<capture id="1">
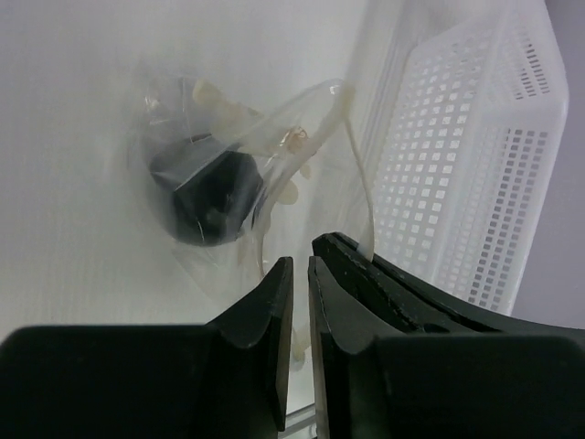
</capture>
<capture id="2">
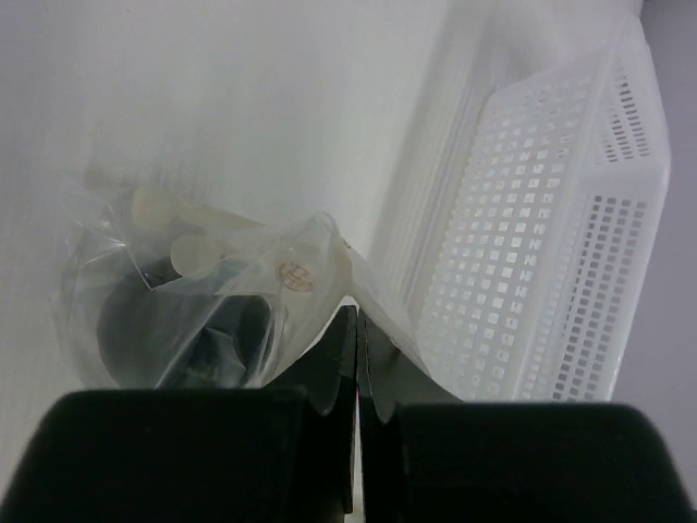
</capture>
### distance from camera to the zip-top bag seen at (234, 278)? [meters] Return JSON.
{"result_m": 0.205}

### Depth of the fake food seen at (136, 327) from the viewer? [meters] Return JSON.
{"result_m": 0.188}

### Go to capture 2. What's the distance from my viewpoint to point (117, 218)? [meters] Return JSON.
{"result_m": 0.176}

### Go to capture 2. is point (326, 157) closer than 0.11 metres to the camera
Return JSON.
{"result": false}

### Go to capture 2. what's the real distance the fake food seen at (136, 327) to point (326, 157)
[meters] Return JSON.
{"result_m": 0.136}

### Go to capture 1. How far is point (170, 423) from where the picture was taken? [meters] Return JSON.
{"result_m": 0.029}

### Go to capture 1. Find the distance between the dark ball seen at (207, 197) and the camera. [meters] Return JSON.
{"result_m": 0.225}

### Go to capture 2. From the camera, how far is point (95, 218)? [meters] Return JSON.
{"result_m": 0.171}

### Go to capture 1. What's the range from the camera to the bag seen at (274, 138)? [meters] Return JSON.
{"result_m": 0.271}

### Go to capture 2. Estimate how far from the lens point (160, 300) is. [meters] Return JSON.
{"result_m": 0.192}

